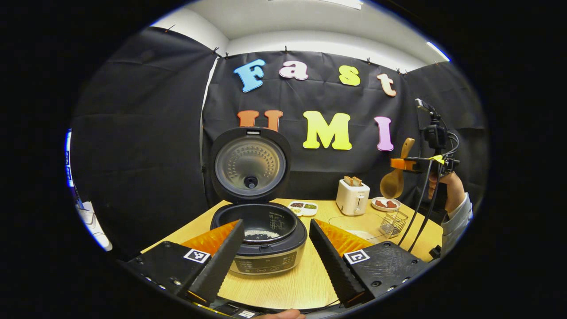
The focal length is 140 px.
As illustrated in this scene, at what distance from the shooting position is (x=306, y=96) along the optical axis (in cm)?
92.7

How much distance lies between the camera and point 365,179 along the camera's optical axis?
2.992 ft

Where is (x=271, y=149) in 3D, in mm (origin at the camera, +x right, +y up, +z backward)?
(-30, 36, -374)

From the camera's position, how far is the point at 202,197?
929mm

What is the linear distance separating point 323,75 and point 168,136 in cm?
122.8

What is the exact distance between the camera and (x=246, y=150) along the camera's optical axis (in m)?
0.362

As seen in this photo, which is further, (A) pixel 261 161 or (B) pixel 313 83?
(B) pixel 313 83

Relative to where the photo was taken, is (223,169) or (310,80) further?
(310,80)

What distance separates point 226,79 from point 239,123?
1.570 ft

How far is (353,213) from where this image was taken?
0.578 meters

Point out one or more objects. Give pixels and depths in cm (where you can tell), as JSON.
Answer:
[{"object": "chopstick holder", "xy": [393, 223], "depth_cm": 35.2}, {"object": "grey sleeve", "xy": [456, 219]}, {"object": "rice cooker", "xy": [258, 230], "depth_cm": 41.1}]

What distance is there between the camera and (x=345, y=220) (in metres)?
0.552

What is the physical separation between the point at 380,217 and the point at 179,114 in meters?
1.379

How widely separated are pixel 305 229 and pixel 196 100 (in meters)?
1.121

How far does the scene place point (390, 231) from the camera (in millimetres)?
339

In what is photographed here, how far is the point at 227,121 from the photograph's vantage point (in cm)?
94.0

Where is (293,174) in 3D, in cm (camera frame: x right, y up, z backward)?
(6.7, -10.3, -94.7)

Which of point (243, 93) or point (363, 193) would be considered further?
point (243, 93)
